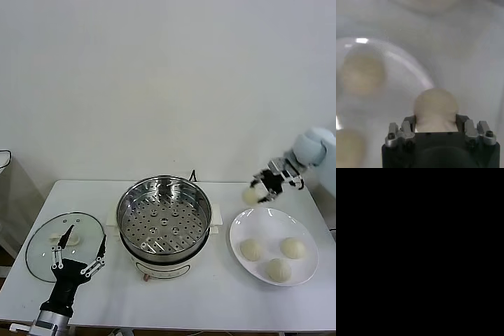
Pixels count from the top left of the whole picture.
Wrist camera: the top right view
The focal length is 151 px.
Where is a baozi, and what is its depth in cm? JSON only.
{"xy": [435, 110], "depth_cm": 22.8}
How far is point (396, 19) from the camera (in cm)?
36.0
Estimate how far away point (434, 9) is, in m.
0.390
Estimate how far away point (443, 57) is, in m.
0.390
